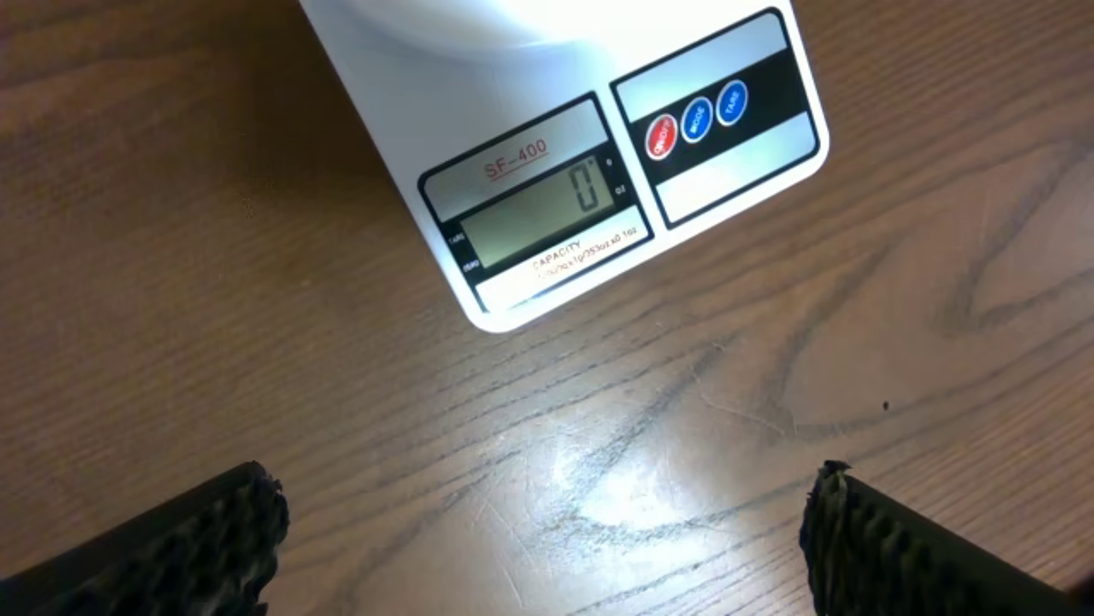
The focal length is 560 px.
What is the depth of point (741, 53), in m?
0.19
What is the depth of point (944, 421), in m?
0.25
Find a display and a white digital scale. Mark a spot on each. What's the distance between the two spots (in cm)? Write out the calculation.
Display: pixel (568, 195), depth: about 19.3 cm
White digital scale: pixel (587, 125), depth: about 18.9 cm
Offset in the image plane: about 2.4 cm
Depth offset = 19.3 - 18.9 = 0.4 cm
Total distance = sqrt(offset in the image plane^2 + depth offset^2) = sqrt(2.4^2 + 0.4^2) = 2.4 cm
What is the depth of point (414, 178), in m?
0.18
